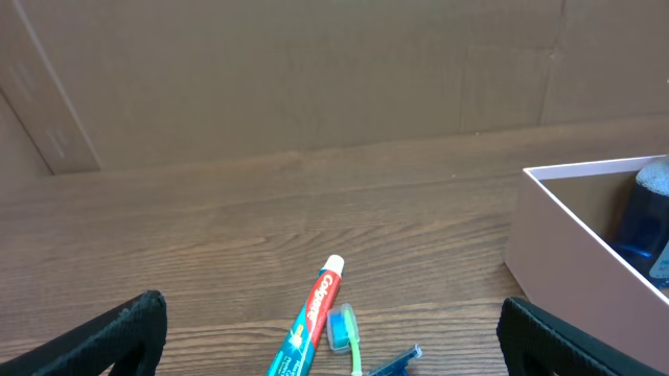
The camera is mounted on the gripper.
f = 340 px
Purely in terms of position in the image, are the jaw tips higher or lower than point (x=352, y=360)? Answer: Higher.
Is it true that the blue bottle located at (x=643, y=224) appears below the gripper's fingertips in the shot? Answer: No.
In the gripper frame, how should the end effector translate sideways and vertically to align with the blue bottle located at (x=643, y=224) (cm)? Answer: Right 24.4 centimeters and down 6.9 centimeters.
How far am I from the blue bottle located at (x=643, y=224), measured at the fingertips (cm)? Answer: 29.8 centimeters.
